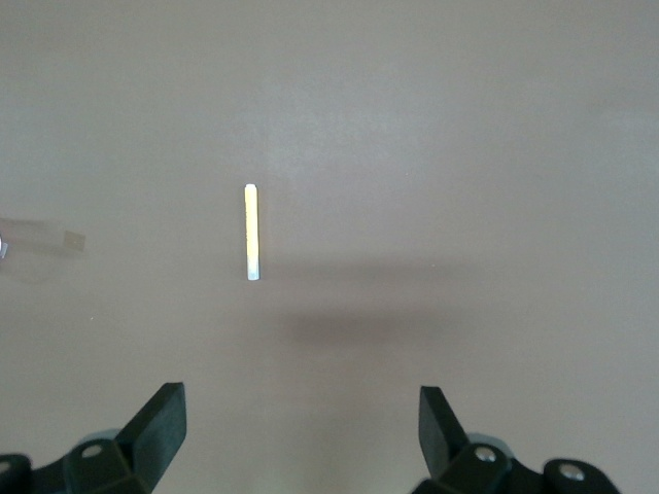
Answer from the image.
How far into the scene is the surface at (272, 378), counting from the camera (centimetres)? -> The surface at (272, 378) sits about 58.8 cm away.
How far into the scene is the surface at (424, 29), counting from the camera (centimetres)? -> The surface at (424, 29) sits about 51.7 cm away.
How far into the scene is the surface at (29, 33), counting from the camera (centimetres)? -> The surface at (29, 33) sits about 52.5 cm away.
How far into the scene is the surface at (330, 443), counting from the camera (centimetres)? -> The surface at (330, 443) sits about 60.2 cm away.
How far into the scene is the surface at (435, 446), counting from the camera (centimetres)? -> The surface at (435, 446) sits about 12.5 cm away.
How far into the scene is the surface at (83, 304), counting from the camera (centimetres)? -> The surface at (83, 304) sits about 57.6 cm away.
